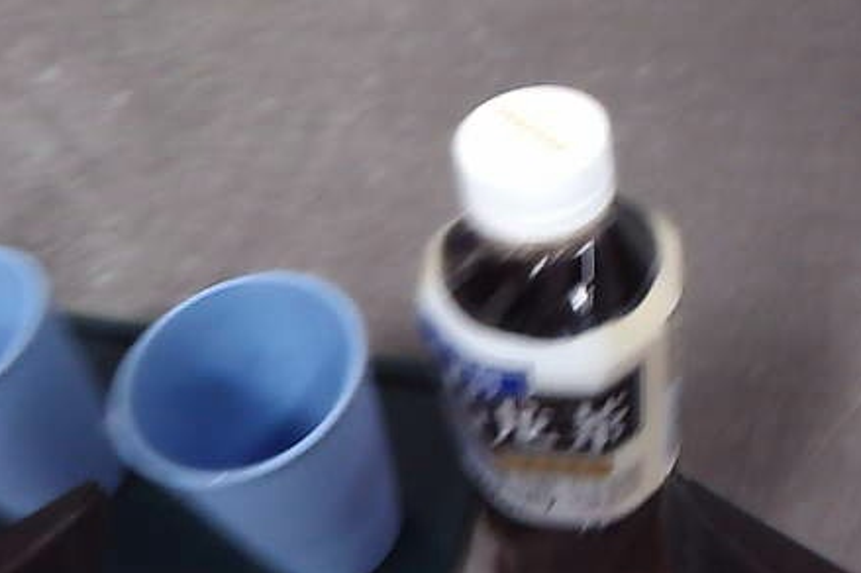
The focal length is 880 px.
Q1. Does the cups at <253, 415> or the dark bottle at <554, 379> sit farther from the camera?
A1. cups

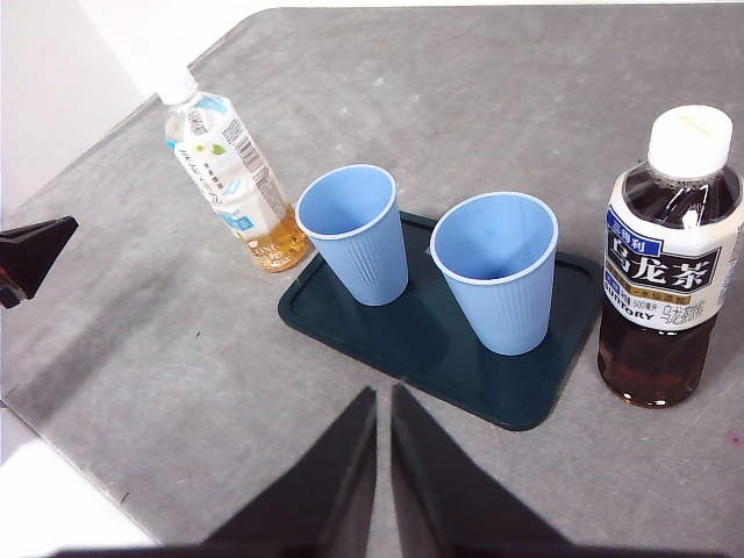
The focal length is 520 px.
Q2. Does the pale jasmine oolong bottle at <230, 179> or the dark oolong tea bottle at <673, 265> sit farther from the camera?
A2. pale jasmine oolong bottle

